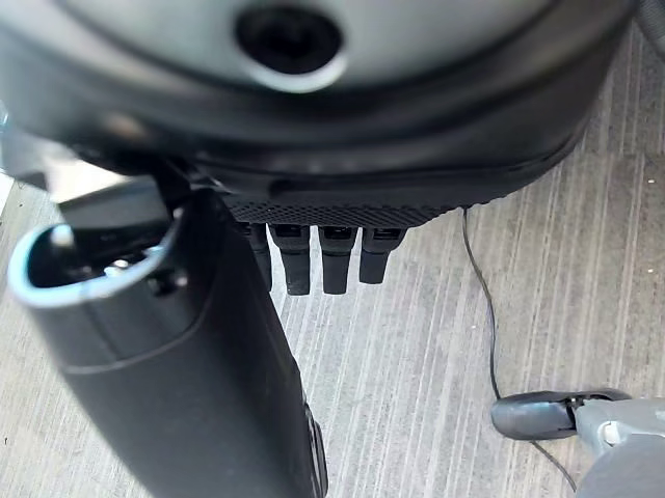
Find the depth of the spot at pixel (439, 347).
I'd say 0.638 m.
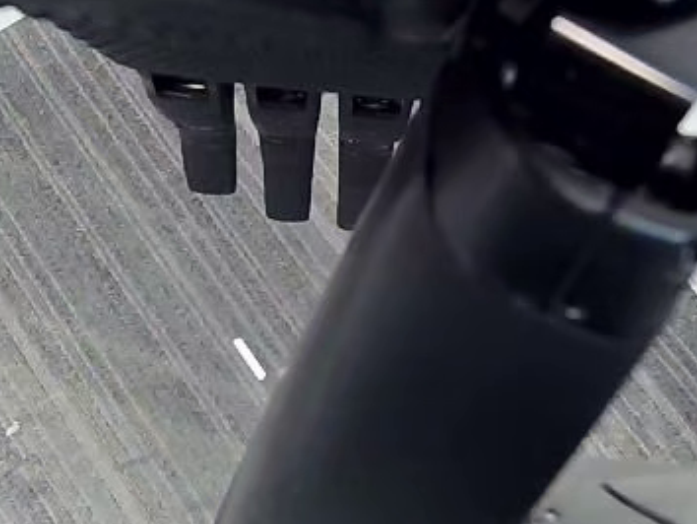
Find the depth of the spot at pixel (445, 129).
I'd say 0.051 m.
